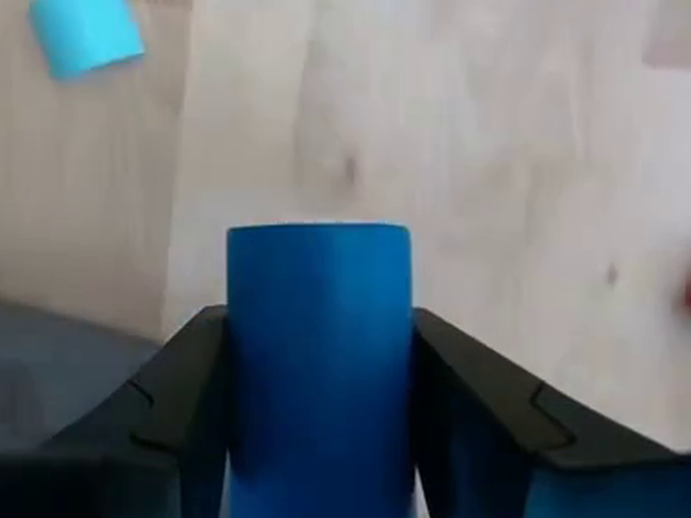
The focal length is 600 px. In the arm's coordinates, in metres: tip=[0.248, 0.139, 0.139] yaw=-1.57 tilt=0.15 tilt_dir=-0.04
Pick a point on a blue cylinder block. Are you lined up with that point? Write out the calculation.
Blue cylinder block: pixel (317, 376)
Going straight down, the gripper lands at: (317, 330)
Error right in the image ≈ -0.002 m
Error up in the image ≈ 0.003 m
Image right, in the arm's axes = (cos(yaw), sin(yaw)) = (cos(-1.57), sin(-1.57)) = (0.001, -1.000)
Image up, in the arm's axes = (-sin(yaw), cos(yaw)) = (1.000, 0.001)
Move = error right * image right + error up * image up = -0.002 * (0.001, -1.000) + 0.003 * (1.000, 0.001) = (0.003, 0.002) m
New position = tip + move = (0.248, 0.139) + (0.003, 0.002) = (0.251, 0.141) m
Length of the move = sqrt(0.003^2 + 0.002^2) = 0.004 m
Lined up (within 0.02 m)? 0.004 < 0.02, so yes
